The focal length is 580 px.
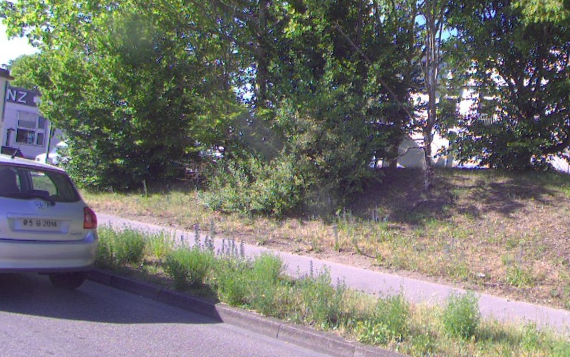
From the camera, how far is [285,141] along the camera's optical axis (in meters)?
14.8

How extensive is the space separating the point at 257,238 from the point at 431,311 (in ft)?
20.4

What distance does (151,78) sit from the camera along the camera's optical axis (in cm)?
1854

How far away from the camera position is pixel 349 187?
1436 cm

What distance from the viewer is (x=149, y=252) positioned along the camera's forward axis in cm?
1000

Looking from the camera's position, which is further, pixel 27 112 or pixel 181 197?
pixel 27 112

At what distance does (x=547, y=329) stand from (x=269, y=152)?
9.79m

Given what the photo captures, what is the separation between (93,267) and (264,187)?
22.9ft

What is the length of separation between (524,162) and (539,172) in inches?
17.3

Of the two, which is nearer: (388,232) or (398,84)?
(388,232)

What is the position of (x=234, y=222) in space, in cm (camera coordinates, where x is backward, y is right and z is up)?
(-1423, -117, -103)

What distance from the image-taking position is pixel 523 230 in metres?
11.2

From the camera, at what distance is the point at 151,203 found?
16.6m

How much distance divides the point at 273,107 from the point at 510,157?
6.79 metres

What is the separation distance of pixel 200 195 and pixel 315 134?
3.70 m

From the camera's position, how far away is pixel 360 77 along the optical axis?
1578 centimetres

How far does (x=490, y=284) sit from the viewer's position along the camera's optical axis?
30.6 ft

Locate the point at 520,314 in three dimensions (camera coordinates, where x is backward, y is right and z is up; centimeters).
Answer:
(-749, 321, -179)

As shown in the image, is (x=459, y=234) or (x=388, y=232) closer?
(x=459, y=234)

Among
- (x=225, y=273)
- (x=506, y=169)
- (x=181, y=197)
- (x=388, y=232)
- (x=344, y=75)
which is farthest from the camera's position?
(x=344, y=75)

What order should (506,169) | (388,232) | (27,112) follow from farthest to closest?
1. (27,112)
2. (506,169)
3. (388,232)

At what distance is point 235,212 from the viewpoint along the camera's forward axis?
14.7 m

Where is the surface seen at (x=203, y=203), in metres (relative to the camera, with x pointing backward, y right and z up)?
(-15.66, -2.05, -0.63)
